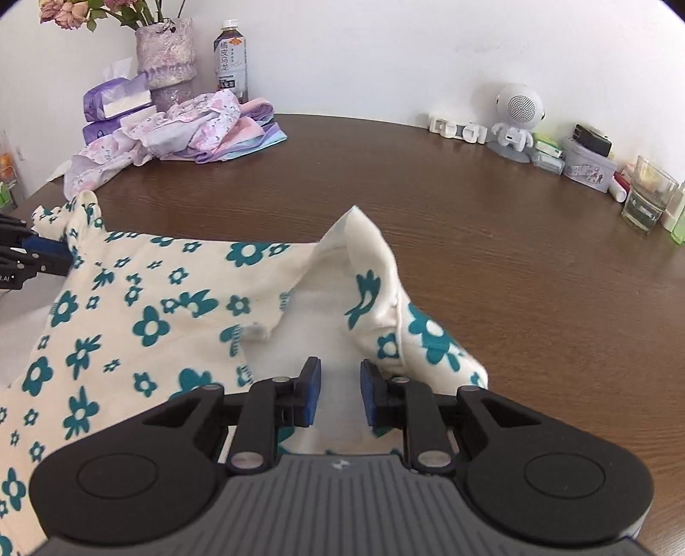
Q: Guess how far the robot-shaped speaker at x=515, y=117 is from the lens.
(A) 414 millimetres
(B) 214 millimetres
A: A
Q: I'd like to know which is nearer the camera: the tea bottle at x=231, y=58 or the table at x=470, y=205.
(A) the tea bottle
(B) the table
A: B
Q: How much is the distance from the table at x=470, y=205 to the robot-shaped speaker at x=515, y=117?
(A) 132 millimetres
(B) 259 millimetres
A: B
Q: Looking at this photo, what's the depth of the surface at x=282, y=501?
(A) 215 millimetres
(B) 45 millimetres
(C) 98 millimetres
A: B
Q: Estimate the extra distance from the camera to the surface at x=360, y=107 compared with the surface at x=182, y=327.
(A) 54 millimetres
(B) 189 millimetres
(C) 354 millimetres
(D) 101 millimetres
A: C
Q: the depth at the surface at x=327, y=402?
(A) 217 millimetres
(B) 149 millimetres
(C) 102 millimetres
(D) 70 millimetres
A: B
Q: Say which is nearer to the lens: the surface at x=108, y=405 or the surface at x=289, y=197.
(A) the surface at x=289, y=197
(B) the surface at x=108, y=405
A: B
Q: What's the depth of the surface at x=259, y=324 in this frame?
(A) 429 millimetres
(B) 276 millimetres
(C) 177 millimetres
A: C
